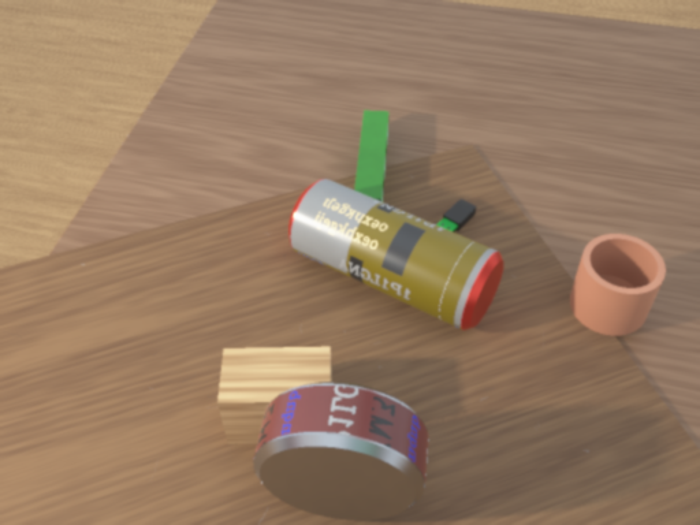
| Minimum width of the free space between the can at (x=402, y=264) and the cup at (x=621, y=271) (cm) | 4.6 |
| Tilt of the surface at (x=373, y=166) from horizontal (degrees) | 0 |
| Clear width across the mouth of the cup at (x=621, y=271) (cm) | 4.1 |
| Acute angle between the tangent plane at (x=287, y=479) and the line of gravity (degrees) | 0 |
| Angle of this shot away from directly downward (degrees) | 42 |
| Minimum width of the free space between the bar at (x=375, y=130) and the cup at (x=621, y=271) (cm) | 14.1 |
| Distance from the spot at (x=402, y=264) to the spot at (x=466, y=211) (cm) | 10.1 |
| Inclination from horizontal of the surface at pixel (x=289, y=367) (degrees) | 0 |
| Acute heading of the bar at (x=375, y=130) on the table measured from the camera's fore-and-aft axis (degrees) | 6 |
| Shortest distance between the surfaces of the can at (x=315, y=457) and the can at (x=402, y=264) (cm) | 8.9 |
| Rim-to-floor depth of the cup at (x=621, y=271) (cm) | 3.5 |
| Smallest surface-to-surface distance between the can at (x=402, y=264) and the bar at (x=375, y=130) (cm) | 0.8 |
